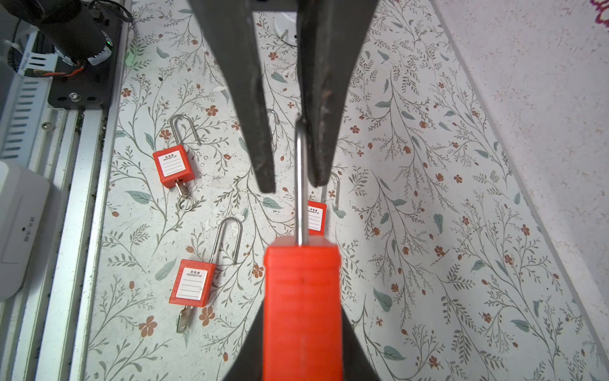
Which is more close to camera, point 78,194 or point 272,32? -> Point 78,194.
Please identify which of point 544,160 and point 138,226 is nearest the camera. -> Point 138,226.
Seen from the camera, which is farther off, point 253,341 or point 544,49? -> Point 544,49.
Looking at this photo, what's the depth of point 498,83? -> 488mm.
What is the direct line distance between point 544,160 and point 78,194? -> 790mm.
